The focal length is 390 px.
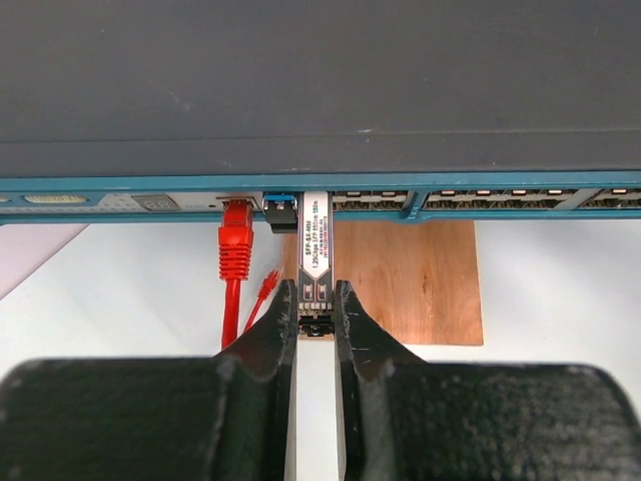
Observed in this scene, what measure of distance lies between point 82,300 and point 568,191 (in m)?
0.497

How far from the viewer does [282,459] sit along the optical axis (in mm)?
75

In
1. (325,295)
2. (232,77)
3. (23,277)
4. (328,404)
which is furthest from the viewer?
(23,277)

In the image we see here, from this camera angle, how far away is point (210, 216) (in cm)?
18.2

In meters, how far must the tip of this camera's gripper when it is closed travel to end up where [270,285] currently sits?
0.293

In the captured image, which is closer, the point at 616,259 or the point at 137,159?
the point at 137,159

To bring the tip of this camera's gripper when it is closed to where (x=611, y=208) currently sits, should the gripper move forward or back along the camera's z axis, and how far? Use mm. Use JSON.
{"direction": "forward", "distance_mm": 21}

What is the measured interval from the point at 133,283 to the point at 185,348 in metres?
0.104

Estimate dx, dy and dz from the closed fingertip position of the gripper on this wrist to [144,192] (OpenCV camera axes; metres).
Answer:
(-0.070, -0.038, 0.007)

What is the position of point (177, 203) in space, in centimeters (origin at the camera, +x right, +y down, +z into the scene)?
(-6.5, -1.8, 17.3)

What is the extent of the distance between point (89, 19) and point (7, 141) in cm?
6.5

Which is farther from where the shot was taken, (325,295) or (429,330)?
(429,330)

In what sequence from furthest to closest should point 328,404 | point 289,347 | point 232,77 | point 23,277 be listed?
point 23,277 → point 328,404 → point 232,77 → point 289,347

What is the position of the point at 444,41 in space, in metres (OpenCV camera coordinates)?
(0.049, -0.083, 0.160)

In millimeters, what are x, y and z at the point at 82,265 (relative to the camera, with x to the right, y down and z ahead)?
(-294, 26, 472)

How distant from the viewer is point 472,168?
142 millimetres

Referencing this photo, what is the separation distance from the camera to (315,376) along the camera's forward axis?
41.3 centimetres

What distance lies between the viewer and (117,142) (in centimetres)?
15.3

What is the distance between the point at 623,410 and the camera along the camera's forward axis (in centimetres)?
3.1

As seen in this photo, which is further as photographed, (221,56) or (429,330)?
(429,330)

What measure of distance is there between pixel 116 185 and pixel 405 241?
33.9 centimetres

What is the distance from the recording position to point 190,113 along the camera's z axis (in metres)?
0.155

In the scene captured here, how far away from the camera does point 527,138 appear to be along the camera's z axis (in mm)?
145

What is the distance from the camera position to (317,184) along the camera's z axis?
0.145 metres

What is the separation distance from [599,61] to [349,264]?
1.010 ft

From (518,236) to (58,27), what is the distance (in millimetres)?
448

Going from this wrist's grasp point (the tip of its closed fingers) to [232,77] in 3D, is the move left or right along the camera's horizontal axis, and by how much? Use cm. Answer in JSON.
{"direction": "left", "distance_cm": 3.5}
